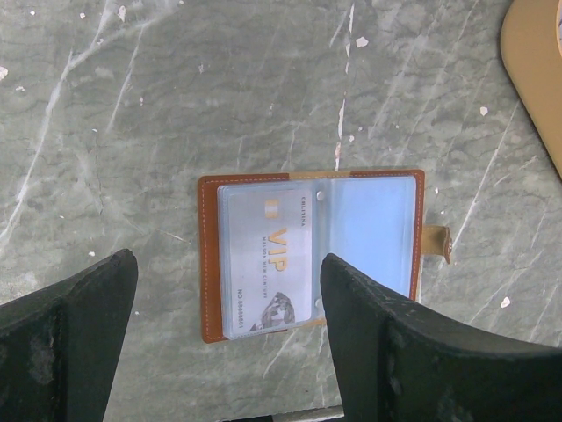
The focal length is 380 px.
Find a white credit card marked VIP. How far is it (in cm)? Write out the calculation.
Position in the image: (270, 223)
Edge pixels: (270, 191), (271, 328)
Size in the image = sqrt((271 - 270)^2 + (328 - 191)^2) = 137 px
True size: about 8.6 cm
Distance from the camera = focal length * true size / size in the image = 380 * 8.6 / 137 = 23.9 cm
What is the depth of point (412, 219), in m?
0.26
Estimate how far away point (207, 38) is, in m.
0.21
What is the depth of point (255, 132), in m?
0.23
